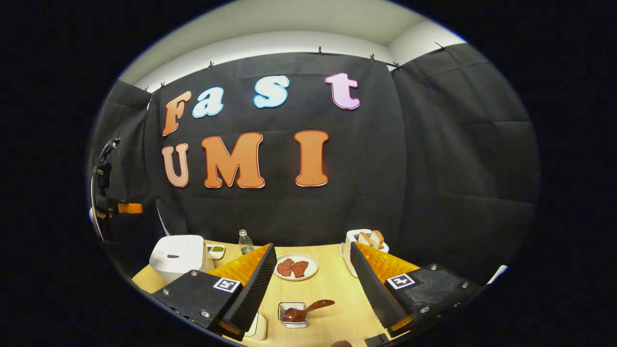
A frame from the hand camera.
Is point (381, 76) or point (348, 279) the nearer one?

Point (348, 279).

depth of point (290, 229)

32.5 in.

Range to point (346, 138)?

30.0 in.

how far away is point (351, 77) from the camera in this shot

27.9 in.

